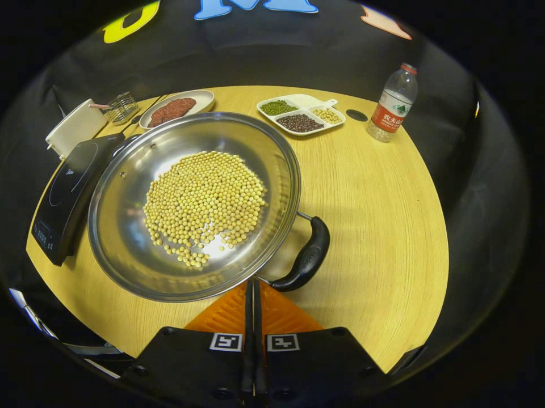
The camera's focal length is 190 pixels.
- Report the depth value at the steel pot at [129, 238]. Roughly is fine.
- 18 centimeters
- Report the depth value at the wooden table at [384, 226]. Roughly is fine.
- 21 centimeters
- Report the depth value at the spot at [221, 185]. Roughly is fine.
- 23 centimeters
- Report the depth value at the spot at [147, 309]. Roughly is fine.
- 15 centimeters
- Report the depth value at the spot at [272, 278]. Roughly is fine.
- 18 centimeters
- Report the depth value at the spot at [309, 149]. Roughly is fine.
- 29 centimeters
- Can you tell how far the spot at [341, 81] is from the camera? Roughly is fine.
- 41 centimeters
